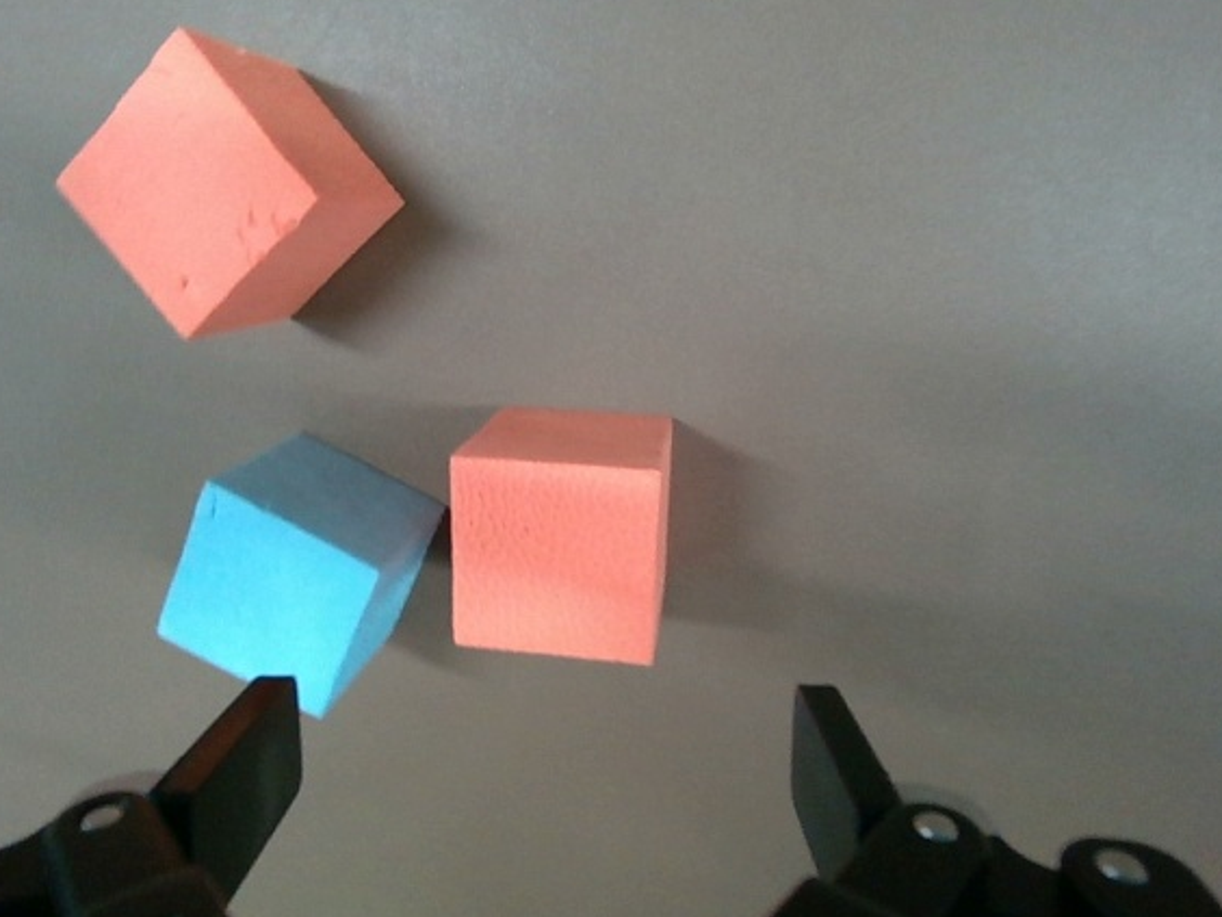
What's the grasp width for the matte orange foam cube at (219, 183)? Tell me briefly.
Answer:
In reality, the matte orange foam cube at (219, 183) is 7.8 cm wide.
